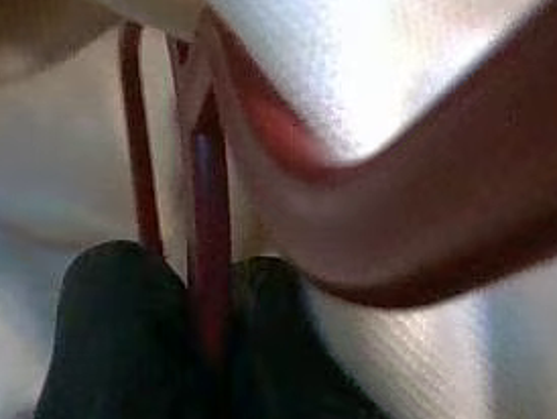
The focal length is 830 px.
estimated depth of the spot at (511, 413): 7.1 cm.
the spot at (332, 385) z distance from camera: 6.7 cm.
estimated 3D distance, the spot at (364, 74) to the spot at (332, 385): 2.5 cm.
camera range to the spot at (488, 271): 6.5 cm.
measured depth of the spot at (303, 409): 6.6 cm.
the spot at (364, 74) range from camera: 6.3 cm.
